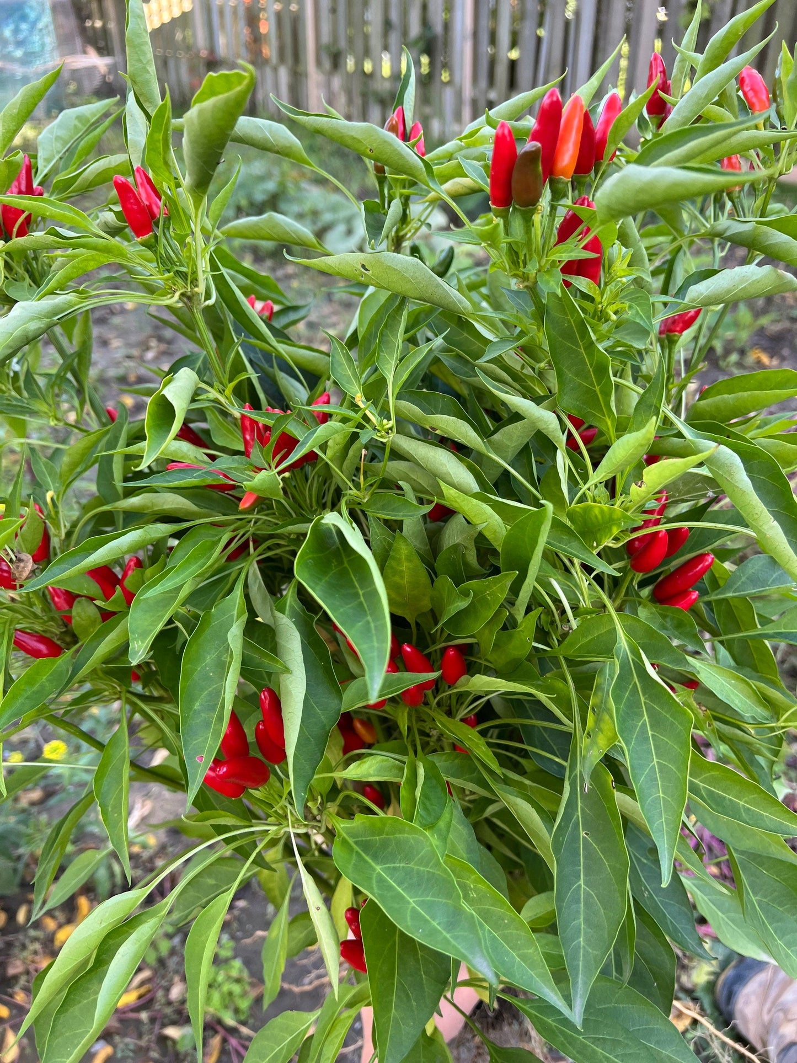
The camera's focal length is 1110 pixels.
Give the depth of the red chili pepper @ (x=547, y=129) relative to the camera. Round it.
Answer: 0.36m
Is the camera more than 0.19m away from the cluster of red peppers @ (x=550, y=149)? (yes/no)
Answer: yes
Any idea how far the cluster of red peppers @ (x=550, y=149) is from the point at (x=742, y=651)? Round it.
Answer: 0.22m
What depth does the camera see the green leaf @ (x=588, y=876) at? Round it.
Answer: 0.36m
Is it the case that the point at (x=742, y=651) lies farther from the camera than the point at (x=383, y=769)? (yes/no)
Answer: yes
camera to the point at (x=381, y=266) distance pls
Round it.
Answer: 0.35m
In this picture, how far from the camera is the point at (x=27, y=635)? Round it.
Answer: 0.44m
